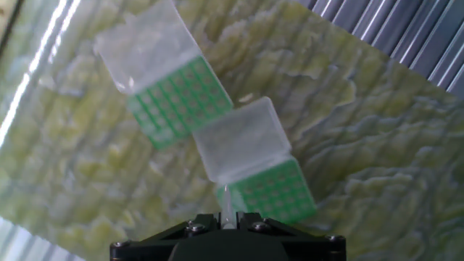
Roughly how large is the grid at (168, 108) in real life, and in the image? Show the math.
Actual size ≈ 12.3 cm
Opposite edges: (140, 126), (218, 80)
Size in the image = √((218 - 140)² + (126 - 80)²) = 91 px
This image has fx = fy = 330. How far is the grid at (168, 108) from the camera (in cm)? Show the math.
Distance = focal length · actual size / size in the image = 330 · 12.3 / 91 = 44.6 cm
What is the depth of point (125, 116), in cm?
58.0
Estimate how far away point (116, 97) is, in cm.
57.4
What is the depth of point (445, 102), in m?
0.576
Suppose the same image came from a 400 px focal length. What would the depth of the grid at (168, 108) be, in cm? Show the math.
Distance = focal length · actual size / size in the image = 400 · 12.3 / 91 = 54.1 cm
